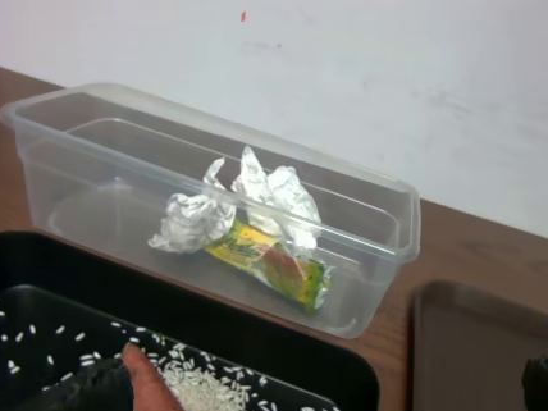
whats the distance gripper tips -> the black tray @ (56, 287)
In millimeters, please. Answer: 273 mm.
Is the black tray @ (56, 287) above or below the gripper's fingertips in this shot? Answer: Above.
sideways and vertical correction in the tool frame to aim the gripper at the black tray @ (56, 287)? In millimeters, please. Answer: 190 mm left / 92 mm down.
